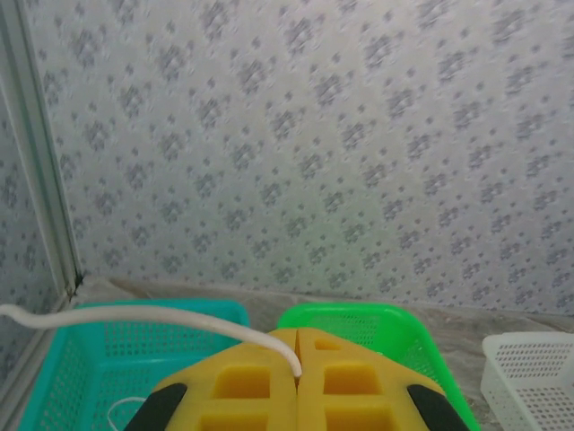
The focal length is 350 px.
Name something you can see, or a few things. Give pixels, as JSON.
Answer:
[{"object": "white cable", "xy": [134, 312]}]

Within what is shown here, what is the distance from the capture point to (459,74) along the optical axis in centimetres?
52.8

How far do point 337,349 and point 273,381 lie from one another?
0.018 metres

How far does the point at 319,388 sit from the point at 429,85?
56.4 cm

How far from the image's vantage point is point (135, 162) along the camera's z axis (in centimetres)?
58.1

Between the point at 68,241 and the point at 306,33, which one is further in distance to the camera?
the point at 68,241

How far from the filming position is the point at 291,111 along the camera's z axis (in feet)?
1.794

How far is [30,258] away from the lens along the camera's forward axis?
1.905 feet

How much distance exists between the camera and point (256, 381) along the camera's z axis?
7.1 centimetres

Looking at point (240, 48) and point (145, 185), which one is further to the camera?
point (145, 185)

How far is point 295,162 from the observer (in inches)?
23.43

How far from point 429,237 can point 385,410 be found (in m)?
0.700

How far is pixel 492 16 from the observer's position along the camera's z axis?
486mm

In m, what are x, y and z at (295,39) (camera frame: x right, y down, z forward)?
(0.006, -0.247, 0.488)

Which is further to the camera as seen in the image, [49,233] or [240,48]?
[49,233]

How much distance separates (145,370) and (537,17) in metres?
0.782

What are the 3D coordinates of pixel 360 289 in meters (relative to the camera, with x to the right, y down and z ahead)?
(0.154, 0.163, 0.780)

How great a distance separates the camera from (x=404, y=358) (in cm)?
61.4
